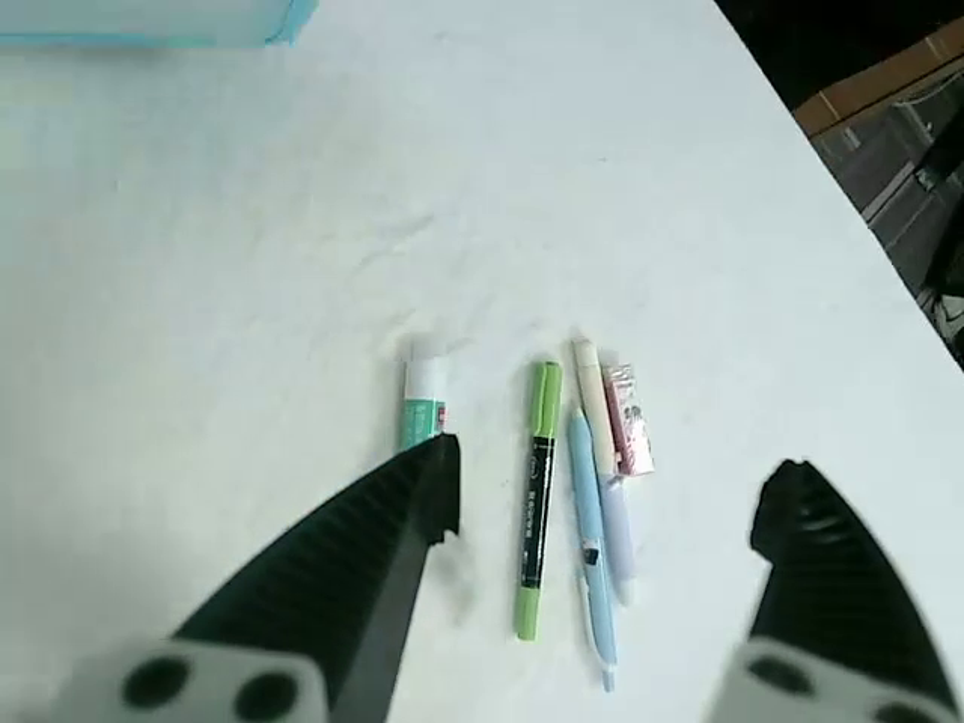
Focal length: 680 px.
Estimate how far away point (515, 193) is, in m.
0.368
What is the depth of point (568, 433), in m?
0.357
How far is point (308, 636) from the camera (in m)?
0.084
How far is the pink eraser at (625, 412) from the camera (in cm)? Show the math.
Actual size ≈ 5.9 cm
Edge pixels: (617, 363), (637, 474)
Size in the image = √((637 − 617)² + (474 − 363)²) = 113 px
Distance = focal length × actual size / size in the image = 680 × 5.9 / 113 = 35.5 cm
